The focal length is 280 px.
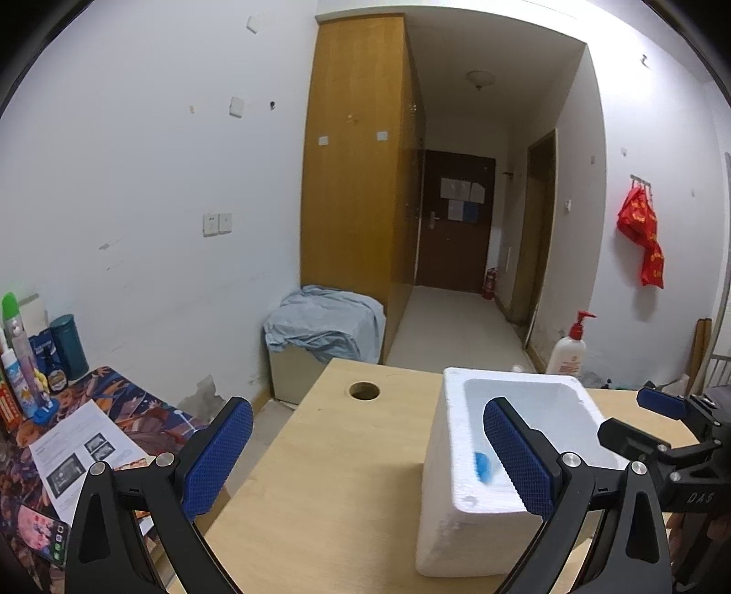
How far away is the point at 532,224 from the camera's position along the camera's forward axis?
2.46 m

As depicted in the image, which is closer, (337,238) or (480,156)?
(337,238)

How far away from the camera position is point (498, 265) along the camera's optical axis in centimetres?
364.4

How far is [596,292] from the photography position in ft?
4.16

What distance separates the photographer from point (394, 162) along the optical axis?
1425 millimetres

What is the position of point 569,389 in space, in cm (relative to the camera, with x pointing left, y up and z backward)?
(-23.1, -8.1, -25.5)

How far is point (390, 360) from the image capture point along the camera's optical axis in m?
2.12

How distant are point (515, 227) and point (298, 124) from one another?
8.914ft

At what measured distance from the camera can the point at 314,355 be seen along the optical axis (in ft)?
4.44

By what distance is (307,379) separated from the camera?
1418mm

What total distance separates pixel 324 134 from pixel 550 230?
1.96m

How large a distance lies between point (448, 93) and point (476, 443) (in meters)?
3.47

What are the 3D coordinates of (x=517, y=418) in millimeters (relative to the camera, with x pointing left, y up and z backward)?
(-54, -36, -87)

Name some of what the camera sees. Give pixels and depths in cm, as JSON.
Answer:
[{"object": "bare worktop", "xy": [329, 480], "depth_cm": 32.3}]

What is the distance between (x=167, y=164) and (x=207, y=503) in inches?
39.97

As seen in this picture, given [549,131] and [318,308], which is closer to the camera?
[318,308]

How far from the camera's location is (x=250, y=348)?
135.0 centimetres

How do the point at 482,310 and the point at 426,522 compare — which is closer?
the point at 426,522
